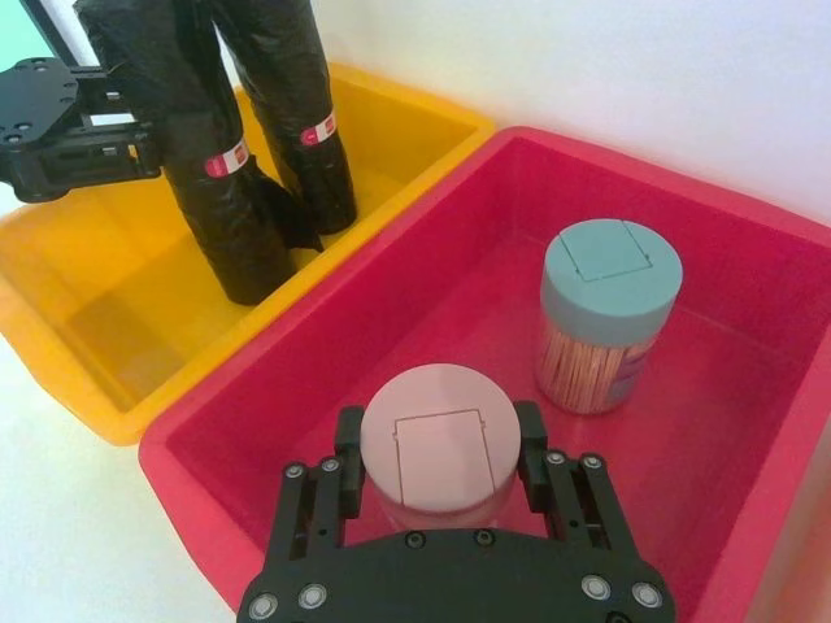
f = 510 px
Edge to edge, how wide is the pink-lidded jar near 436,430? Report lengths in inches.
1.8 inches
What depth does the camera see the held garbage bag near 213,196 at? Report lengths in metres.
0.237 metres
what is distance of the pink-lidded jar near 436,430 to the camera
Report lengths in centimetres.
15.1 centimetres
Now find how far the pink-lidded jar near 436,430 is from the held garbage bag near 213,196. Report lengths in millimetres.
160 millimetres
